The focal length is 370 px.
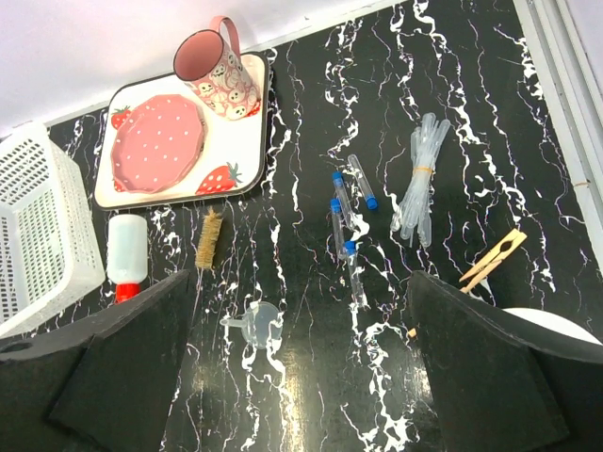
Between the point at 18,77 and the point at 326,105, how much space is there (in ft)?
2.027

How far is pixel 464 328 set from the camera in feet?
0.320

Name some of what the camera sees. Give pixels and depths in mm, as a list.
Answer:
- funnel (254,320): 523 mm

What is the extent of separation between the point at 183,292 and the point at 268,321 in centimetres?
39.5

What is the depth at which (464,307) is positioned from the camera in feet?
0.327

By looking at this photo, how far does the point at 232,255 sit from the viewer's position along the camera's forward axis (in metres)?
0.564

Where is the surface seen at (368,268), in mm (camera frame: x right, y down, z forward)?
(84, 51, 487)

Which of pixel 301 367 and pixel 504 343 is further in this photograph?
pixel 301 367

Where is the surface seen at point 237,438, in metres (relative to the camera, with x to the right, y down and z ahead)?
(-0.090, 0.278, 0.488)

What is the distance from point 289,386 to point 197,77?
0.450m

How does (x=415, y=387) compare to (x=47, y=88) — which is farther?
(x=47, y=88)

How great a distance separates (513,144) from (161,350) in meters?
0.489

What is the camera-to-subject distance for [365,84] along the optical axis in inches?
22.12

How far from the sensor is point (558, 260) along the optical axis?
41.5cm

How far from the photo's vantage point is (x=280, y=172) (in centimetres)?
57.3

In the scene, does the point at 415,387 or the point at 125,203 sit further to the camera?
the point at 125,203

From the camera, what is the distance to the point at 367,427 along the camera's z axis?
438 millimetres

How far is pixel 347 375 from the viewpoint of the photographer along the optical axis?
0.461m
